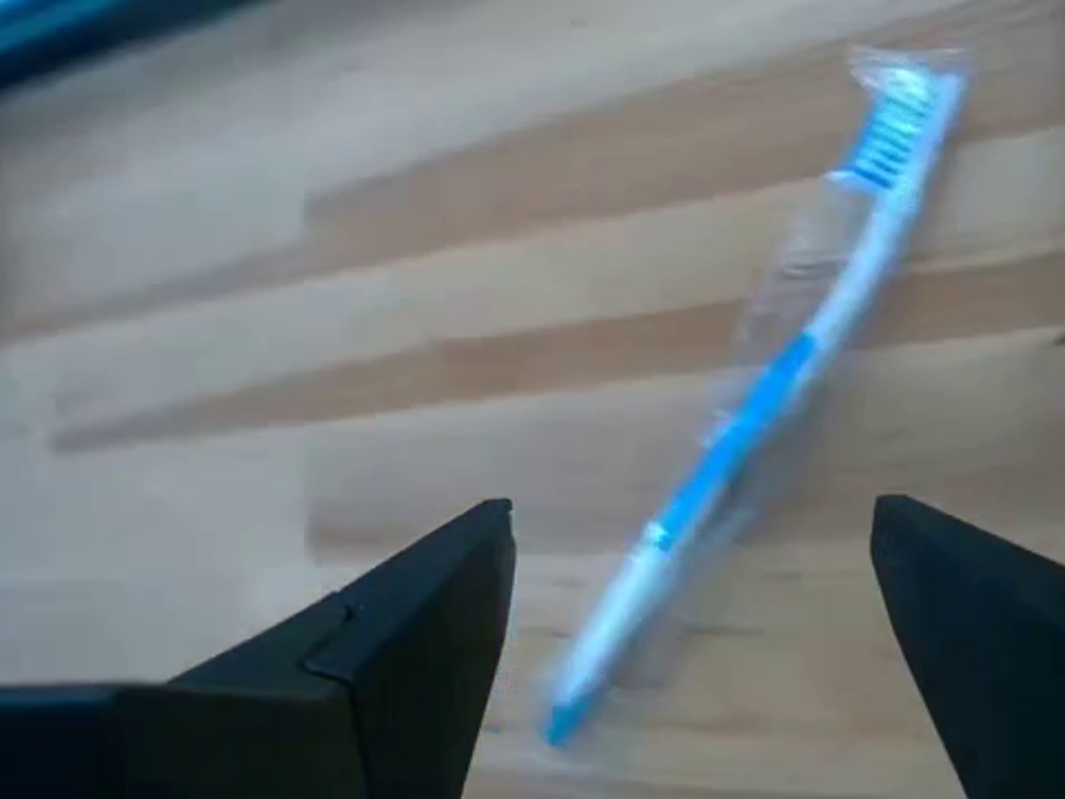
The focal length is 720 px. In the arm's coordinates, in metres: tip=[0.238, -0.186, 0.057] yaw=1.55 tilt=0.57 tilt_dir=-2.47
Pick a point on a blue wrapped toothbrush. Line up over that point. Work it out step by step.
Blue wrapped toothbrush: at (768, 400)
Where the gripper would land: (790, 494)
Error right in the picture ≈ -0.004 m
Error up in the picture ≈ 0.023 m
Picture right, in the arm's axes = (cos(yaw), sin(yaw)) = (cos(1.55), sin(1.55)) = (0.021, 1.000)
Picture up, in the arm's axes = (-sin(yaw), cos(yaw)) = (-1.000, 0.021)
Move = error right × picture right + error up × picture up = -0.004 × (0.021, 1.000) + 0.023 × (-1.000, 0.021) = (-0.023, -0.004) m
Goal = tip + move = (0.238, -0.186) + (-0.023, -0.004) = (0.215, -0.190) m
Length of the move = √((-0.023)² + (-0.004)²) = 0.023 m
Lined up already (within 0.02 m)? 0.023 ≥ 0.02, so no
